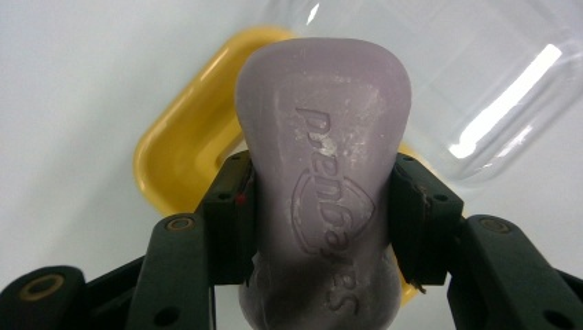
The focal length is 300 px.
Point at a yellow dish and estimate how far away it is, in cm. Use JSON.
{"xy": [180, 147], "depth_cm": 14.2}
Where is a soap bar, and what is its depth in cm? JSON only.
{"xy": [323, 200], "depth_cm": 6.8}
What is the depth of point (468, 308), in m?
0.065
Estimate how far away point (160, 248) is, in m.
0.061
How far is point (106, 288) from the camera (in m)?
0.063
